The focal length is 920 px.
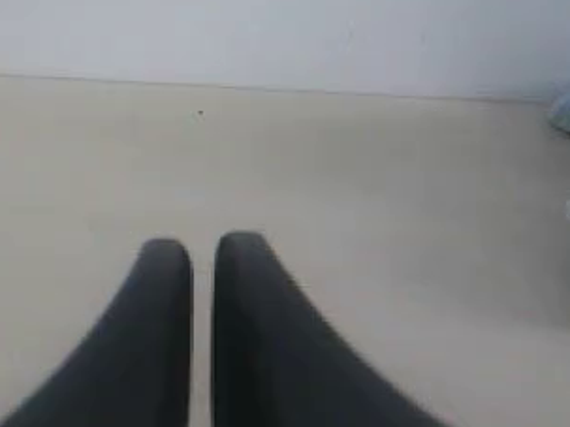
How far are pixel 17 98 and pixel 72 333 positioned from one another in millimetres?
271

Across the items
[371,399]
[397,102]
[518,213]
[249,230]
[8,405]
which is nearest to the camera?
[371,399]

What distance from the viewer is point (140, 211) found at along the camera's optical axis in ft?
1.76

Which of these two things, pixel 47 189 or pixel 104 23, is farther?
pixel 104 23

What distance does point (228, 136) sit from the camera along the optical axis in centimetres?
62.7

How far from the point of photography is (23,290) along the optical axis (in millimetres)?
465

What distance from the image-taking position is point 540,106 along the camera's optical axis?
0.71m

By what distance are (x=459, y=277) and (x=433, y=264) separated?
1.6 cm

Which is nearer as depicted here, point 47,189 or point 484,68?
point 47,189

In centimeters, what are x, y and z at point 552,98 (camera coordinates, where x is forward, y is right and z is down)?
(71.8, 20.1, -8.8)

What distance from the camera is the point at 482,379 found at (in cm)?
44.3

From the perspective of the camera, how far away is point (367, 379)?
8.6 cm

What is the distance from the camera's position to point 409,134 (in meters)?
0.65

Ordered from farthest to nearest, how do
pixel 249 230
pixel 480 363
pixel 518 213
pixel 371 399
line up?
pixel 518 213
pixel 249 230
pixel 480 363
pixel 371 399

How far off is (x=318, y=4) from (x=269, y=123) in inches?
3.83

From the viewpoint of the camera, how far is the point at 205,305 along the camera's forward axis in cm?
11.2

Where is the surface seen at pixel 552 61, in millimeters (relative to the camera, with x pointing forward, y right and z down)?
(701, 197, -114)

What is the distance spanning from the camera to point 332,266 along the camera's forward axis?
506mm

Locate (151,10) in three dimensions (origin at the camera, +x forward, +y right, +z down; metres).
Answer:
(0.664, -0.098, -0.149)

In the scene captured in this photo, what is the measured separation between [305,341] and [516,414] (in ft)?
1.17

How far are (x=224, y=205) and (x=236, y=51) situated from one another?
18.0 centimetres

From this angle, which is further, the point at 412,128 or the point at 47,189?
the point at 412,128

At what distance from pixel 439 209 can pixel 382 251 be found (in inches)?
2.48
